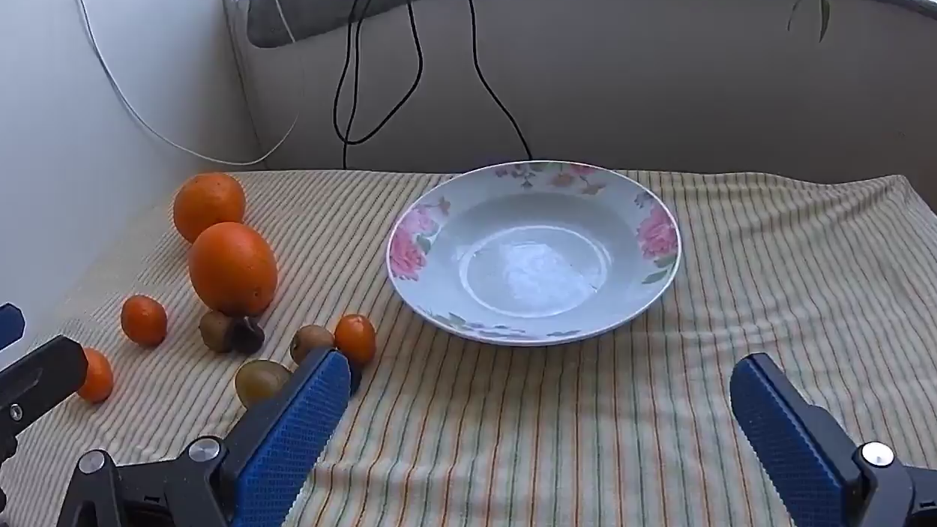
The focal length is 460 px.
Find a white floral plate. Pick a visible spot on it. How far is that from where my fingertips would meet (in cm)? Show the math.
Where the fingertips would meet: at (540, 351), depth ≈ 12.9 cm
White floral plate: at (519, 251), depth ≈ 31.0 cm
Forward = object depth - fingertip depth = 31.0 - 12.9 = 18.1 cm
Right of the fingertips ≈ -1.3 cm
Down from the fingertips ≈ -1.8 cm
Distance = √(forward² + right² + down²) = √(18.1² + (-1.3)² + (-1.8)²) = 18.2 cm
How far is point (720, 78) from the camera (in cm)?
47.4
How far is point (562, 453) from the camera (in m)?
0.189
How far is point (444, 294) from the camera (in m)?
0.262
